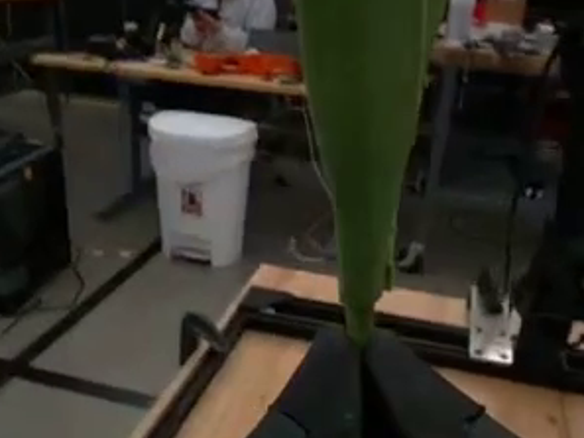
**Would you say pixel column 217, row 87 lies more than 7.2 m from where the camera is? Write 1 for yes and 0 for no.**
0

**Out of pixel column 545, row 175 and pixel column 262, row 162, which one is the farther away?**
pixel column 262, row 162

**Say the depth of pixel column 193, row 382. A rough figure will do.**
0.7 m

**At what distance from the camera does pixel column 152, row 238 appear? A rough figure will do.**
3.1 m

